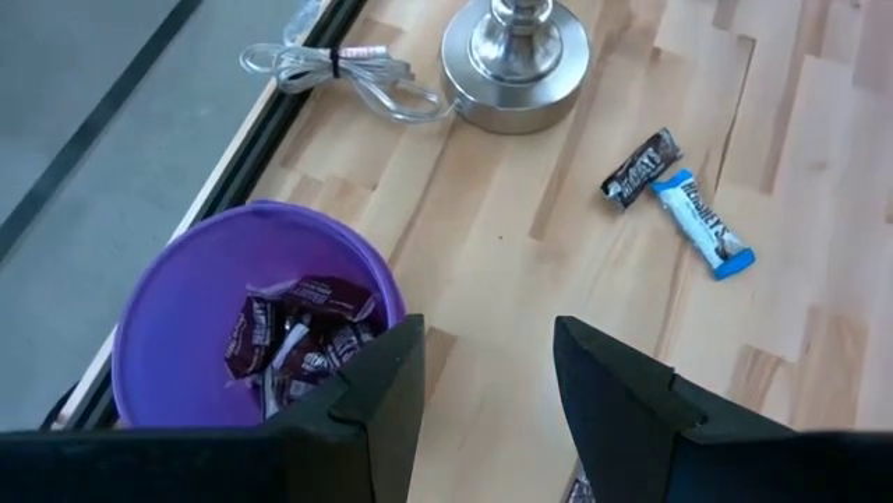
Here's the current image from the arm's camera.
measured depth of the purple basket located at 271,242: 28.1 centimetres.
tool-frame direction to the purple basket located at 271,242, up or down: Down.
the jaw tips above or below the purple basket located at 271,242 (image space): Below.
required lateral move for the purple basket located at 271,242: Left.
